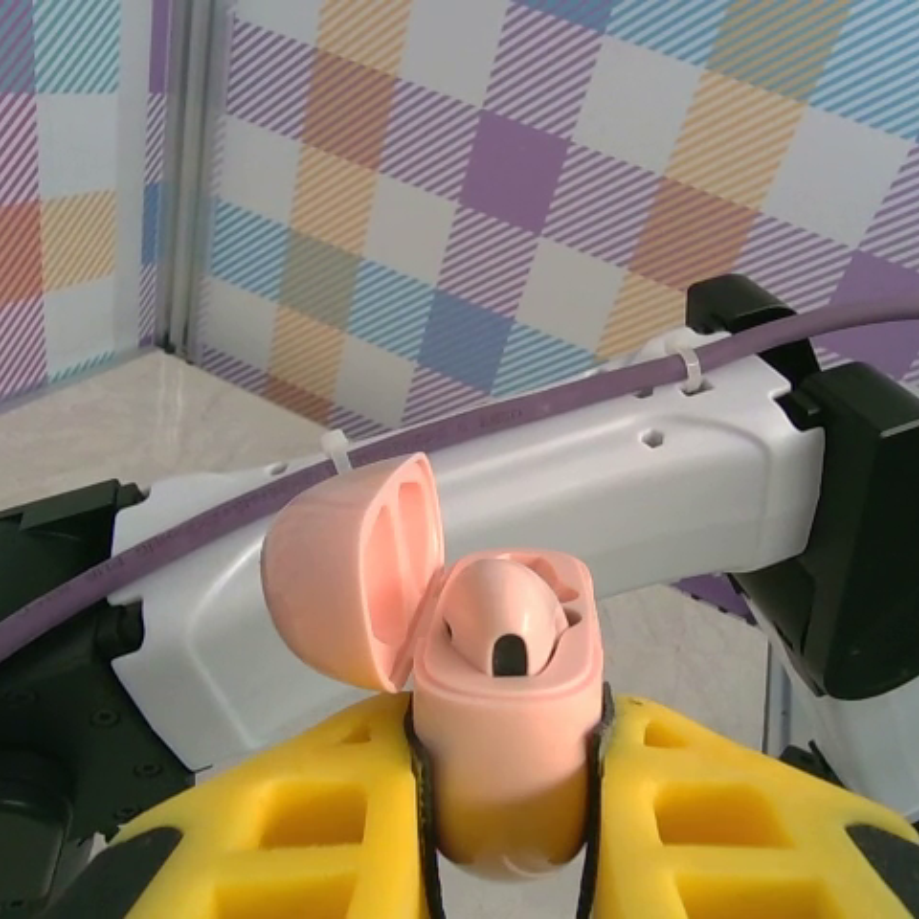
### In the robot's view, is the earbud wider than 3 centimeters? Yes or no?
no

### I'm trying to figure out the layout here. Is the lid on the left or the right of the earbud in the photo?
left

